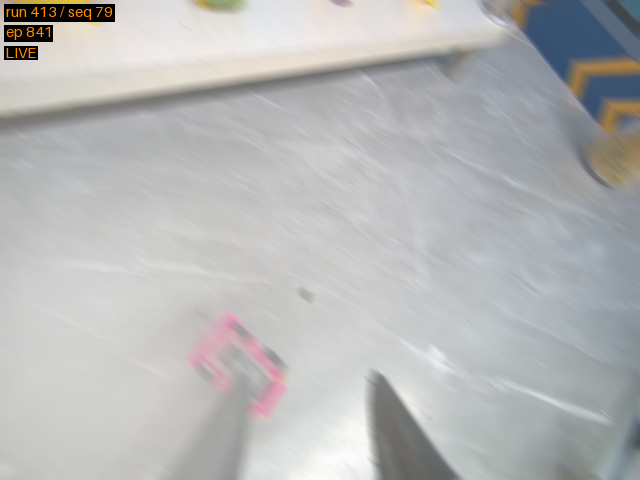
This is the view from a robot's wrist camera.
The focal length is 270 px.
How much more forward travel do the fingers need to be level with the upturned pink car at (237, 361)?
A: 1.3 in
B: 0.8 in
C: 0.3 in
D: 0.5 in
A
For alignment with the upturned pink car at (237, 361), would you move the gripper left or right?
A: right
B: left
B
